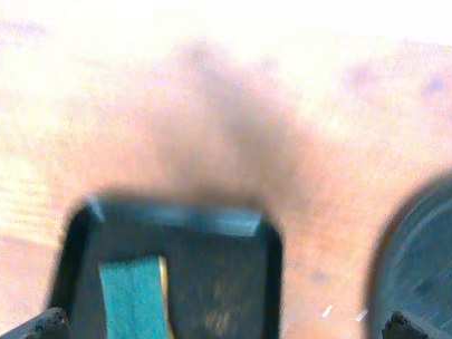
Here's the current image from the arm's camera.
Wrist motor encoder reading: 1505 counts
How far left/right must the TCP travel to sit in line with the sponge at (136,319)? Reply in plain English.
I need to move sideways to line up with the sponge at (136,319), and the move is 73 millimetres to the left.
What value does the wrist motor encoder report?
1505 counts
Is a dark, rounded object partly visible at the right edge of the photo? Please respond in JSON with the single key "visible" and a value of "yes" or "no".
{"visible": "yes"}
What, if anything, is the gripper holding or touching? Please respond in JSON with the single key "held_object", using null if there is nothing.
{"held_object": null}
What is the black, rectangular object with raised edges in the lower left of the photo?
A black tray
